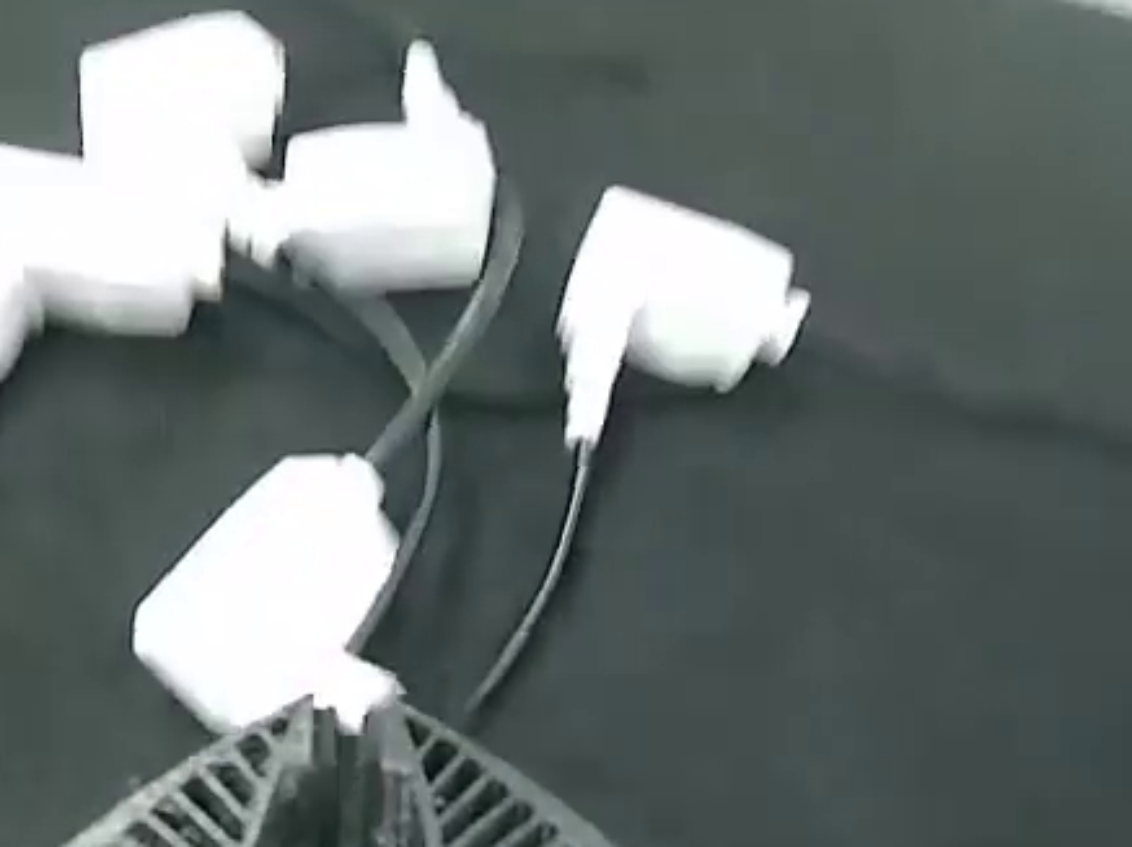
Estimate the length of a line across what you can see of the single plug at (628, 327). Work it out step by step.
Real span ≈ 4.7 cm
Edges: (561, 305), (750, 368)
Span in the image = sqrt((750 - 561)^2 + (368 - 305)^2) = 199 px
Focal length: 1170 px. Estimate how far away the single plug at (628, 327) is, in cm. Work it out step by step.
Distance = focal length * real span / span in the image = 1170 * 4.7 / 199 = 27.6 cm
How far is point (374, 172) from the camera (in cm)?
27.6
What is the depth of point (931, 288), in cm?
30.6
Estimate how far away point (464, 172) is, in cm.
27.5
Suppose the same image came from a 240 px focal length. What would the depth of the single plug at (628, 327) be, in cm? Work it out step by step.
Distance = focal length * real span / span in the image = 240 * 4.7 / 199 = 5.7 cm
